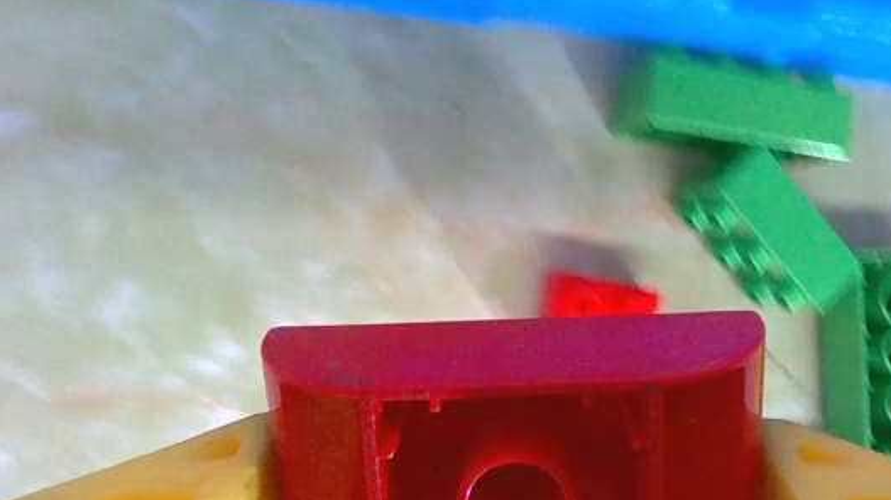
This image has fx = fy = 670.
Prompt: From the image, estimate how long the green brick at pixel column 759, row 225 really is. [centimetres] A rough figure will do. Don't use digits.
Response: Five centimetres.

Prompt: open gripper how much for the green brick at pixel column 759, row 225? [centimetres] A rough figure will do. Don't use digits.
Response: Three centimetres.

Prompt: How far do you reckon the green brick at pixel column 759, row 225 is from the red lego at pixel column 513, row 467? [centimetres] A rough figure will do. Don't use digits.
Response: Thirteen centimetres.

